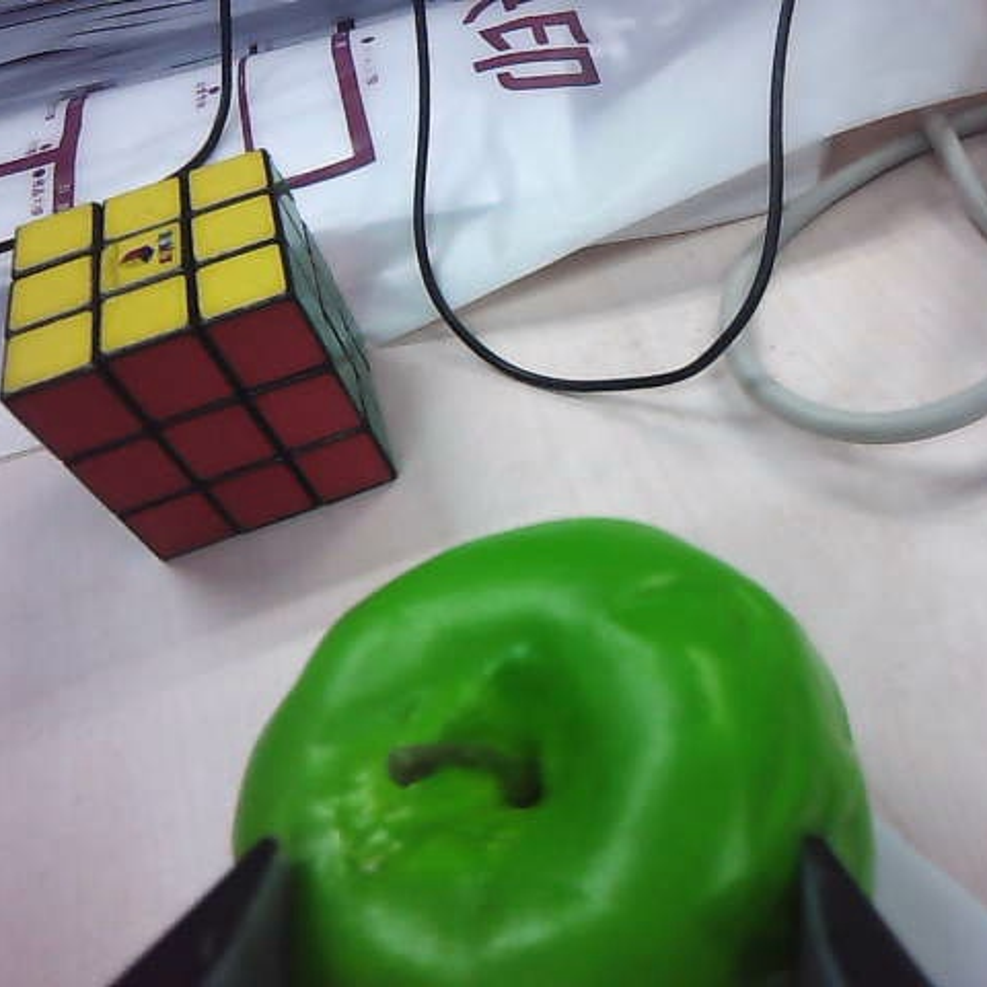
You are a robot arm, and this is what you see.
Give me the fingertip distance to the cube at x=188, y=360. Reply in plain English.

The Euclidean distance from the gripper fingertips to the cube at x=188, y=360 is 0.132 meters.

